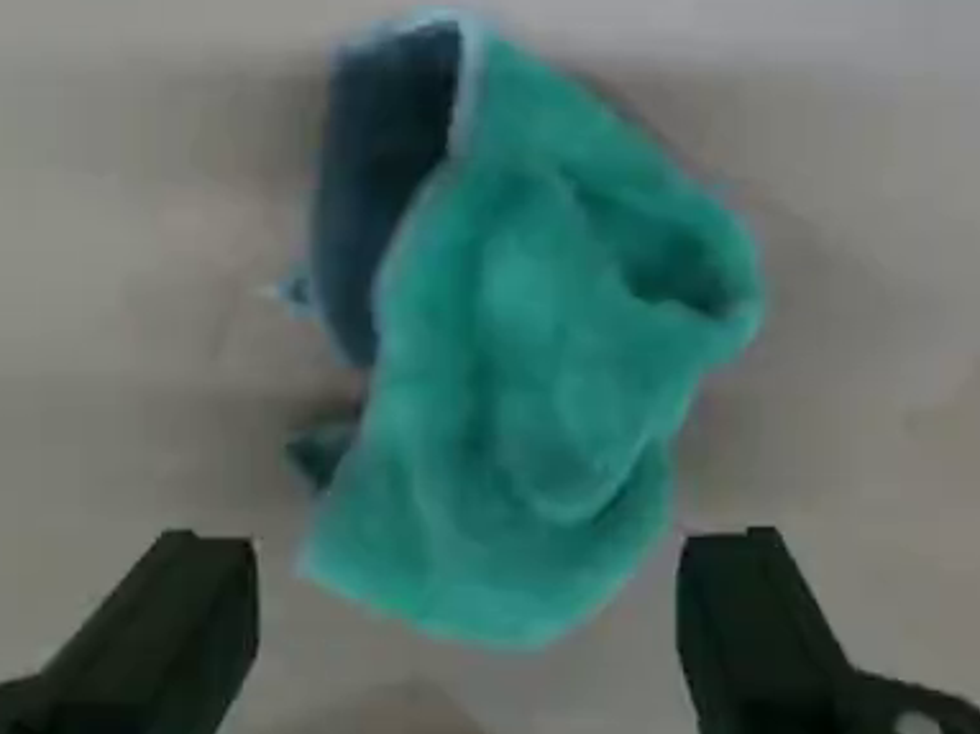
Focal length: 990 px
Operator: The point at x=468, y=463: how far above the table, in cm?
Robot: 4.0 cm
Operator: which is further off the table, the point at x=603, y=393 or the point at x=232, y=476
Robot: The point at x=603, y=393
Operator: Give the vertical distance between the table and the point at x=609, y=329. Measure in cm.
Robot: 4.0 cm
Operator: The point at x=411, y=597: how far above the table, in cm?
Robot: 3.6 cm
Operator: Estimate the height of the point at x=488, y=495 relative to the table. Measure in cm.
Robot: 4.0 cm
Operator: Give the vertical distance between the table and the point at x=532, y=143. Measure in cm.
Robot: 2.1 cm
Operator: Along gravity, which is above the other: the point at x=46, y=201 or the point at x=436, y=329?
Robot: The point at x=436, y=329
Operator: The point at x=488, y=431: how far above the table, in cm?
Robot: 3.8 cm
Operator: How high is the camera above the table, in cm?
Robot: 22.6 cm
